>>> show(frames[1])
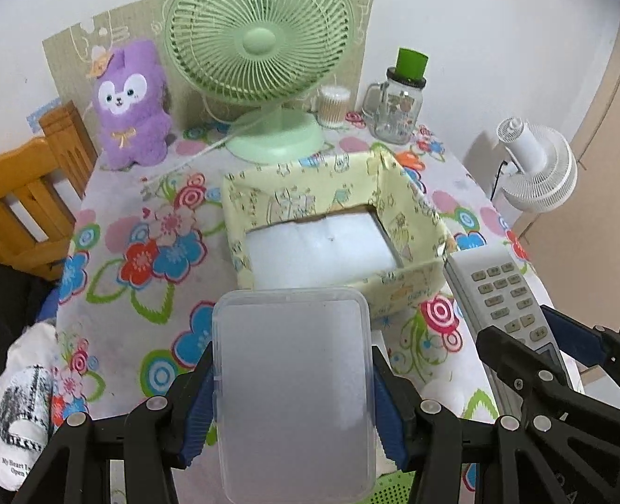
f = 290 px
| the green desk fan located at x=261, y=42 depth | 24.1 centimeters |
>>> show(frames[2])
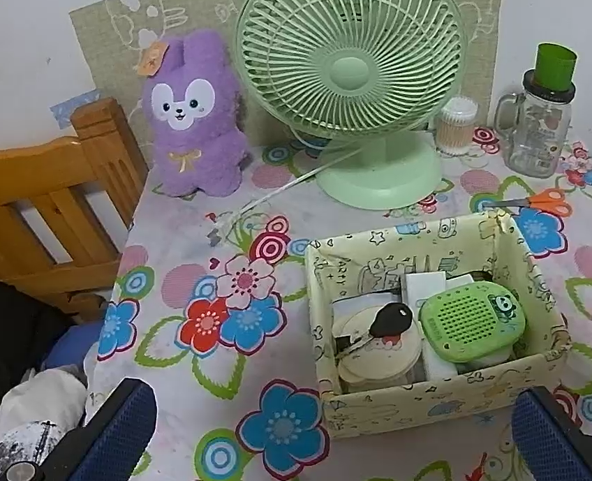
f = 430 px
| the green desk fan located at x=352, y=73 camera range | 35.4 centimeters |
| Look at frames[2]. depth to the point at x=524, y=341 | 33.8 centimeters |
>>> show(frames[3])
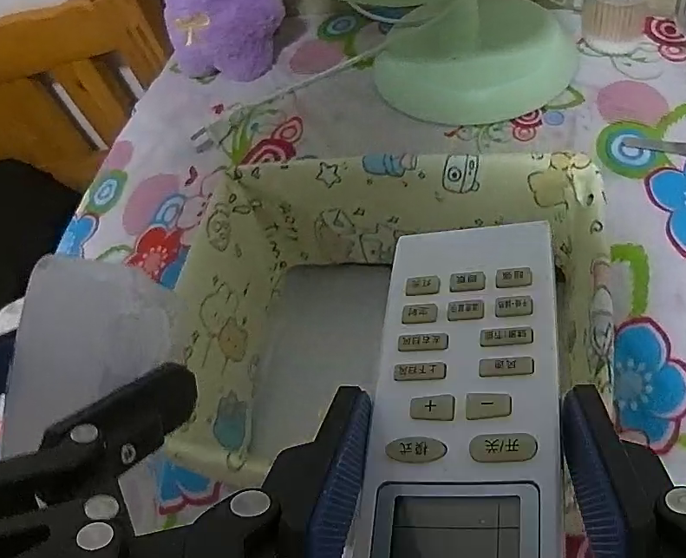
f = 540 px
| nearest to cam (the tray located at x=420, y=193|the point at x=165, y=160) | the tray located at x=420, y=193 |
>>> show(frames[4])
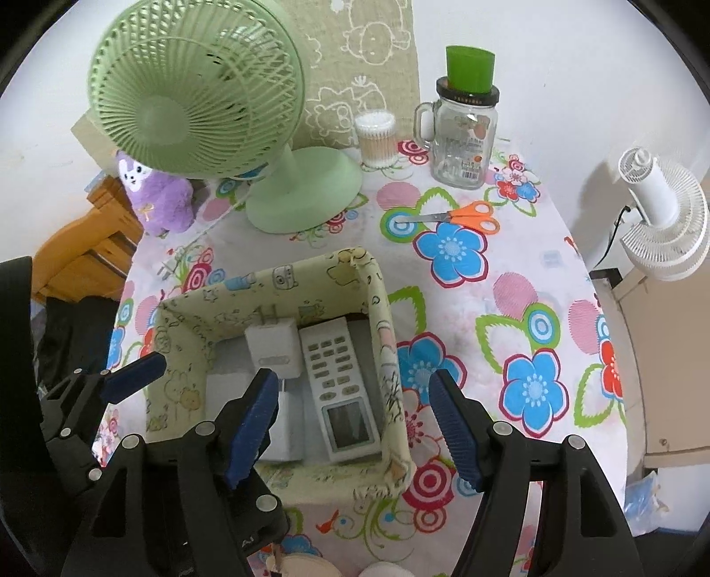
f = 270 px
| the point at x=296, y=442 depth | 19.5 centimeters |
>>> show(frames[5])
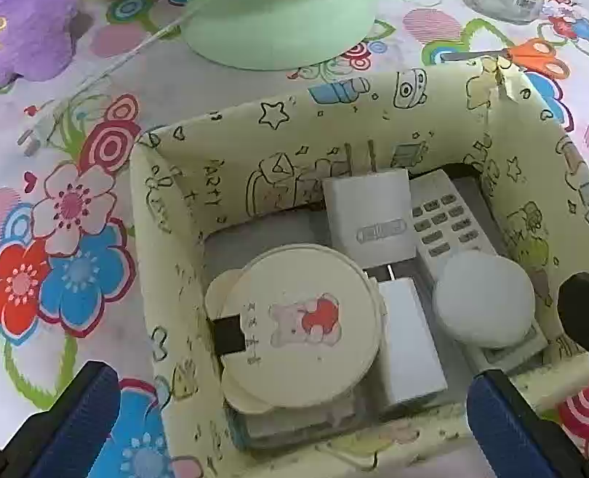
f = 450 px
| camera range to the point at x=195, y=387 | 15.1 centimeters |
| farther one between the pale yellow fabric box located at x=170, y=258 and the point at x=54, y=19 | the point at x=54, y=19 |
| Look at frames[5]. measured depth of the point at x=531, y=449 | 7.5 centimeters |
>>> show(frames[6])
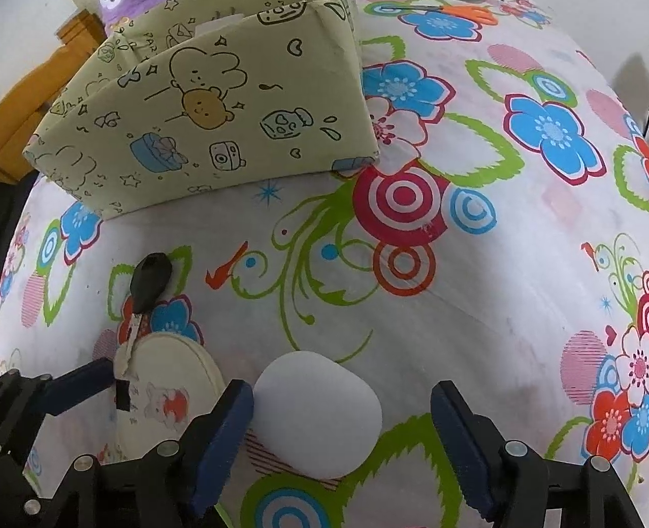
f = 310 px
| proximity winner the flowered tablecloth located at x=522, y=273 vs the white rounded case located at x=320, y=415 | the white rounded case |
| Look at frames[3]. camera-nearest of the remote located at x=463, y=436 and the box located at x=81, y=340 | the remote |
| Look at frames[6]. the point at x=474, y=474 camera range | 5.7 centimeters |
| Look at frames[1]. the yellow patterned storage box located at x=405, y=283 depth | 23.1 centimeters |
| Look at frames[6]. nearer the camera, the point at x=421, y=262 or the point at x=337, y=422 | the point at x=337, y=422 |
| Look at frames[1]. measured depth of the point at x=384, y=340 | 28.7 centimeters |
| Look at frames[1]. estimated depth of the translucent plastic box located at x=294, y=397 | 8.8 centimeters |
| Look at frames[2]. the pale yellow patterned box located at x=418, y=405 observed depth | 29.0 centimeters |
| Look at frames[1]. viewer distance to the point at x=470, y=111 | 65.0 centimeters |
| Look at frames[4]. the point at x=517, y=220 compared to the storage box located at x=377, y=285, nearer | the storage box located at x=377, y=285 |
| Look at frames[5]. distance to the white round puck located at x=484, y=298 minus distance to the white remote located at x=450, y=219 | -4.0 centimeters |
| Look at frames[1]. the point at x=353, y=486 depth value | 7.7 centimeters |
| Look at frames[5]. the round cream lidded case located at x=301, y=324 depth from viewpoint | 18.9 centimeters |
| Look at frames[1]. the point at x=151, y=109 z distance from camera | 36.6 centimeters |
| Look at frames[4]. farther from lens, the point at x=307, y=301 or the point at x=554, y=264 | the point at x=554, y=264 |
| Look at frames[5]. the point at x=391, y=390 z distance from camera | 17.9 centimeters |
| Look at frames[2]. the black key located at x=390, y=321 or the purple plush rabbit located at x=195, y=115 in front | the black key |
